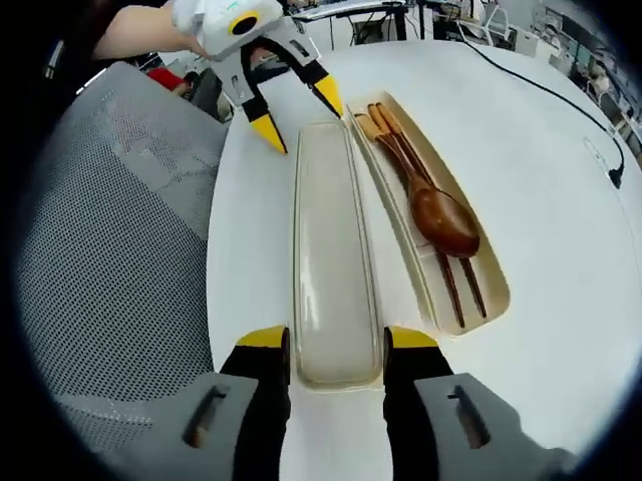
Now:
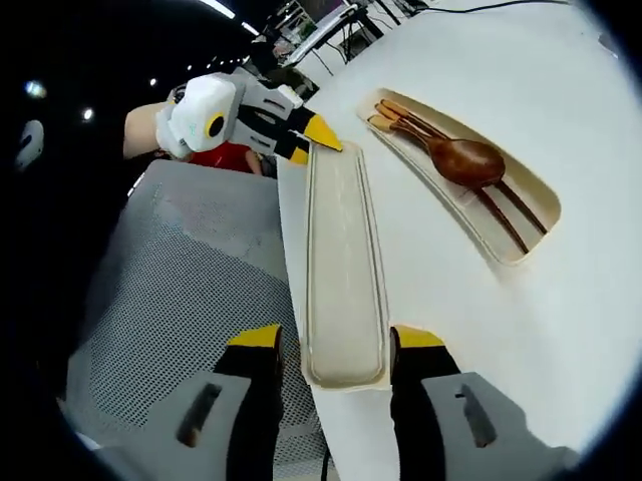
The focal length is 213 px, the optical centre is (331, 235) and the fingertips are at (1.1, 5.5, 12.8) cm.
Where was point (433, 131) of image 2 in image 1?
[419, 167]
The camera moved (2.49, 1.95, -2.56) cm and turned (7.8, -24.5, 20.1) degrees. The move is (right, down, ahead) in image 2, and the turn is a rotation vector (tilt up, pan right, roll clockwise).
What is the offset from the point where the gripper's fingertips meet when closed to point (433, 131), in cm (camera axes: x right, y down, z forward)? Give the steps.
In image 1: (419, 167)
Lens distortion: too large to triangulate
Depth by eye ≈ 15.2 cm
Right of the camera ≈ 8.8 cm
Down from the camera ≈ -8.9 cm
Offset = (right, down, depth) - fingertips = (8.8, -8.9, 15.2) - (1.1, 5.5, 12.8) = (7.7, -14.4, 2.4) cm
Would the fingertips close on that exact spot? no
